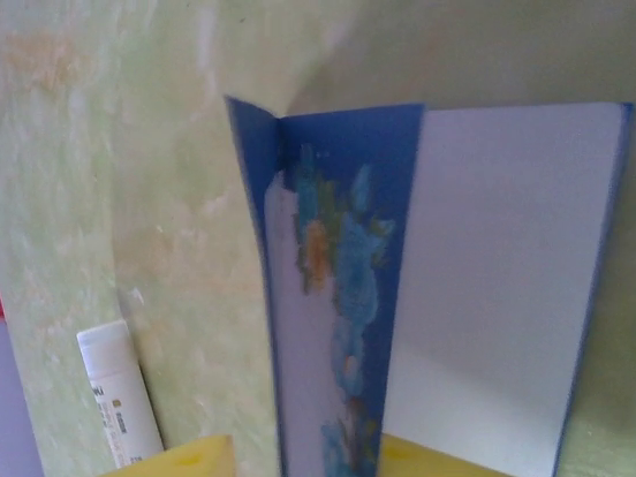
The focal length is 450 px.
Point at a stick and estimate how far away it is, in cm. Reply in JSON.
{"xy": [120, 392], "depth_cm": 22.8}
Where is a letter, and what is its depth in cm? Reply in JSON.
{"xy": [499, 288], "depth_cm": 10.0}
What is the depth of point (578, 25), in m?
0.080
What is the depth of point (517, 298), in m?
0.098
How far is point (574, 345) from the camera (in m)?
0.092
